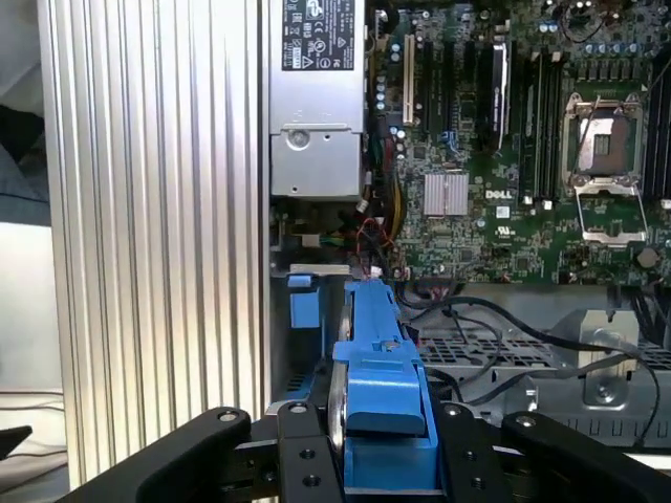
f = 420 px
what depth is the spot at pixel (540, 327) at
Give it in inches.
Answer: Approximately 18.1 in.
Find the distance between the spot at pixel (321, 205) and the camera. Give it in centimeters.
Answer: Approximately 42.3 cm.
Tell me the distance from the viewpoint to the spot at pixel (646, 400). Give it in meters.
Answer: Approximately 0.363 m.
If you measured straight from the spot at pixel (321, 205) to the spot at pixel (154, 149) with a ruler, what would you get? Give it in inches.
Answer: Approximately 8.4 in.
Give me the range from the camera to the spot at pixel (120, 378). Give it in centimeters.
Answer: Approximately 50.8 cm.
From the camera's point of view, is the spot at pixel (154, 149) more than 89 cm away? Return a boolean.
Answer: False
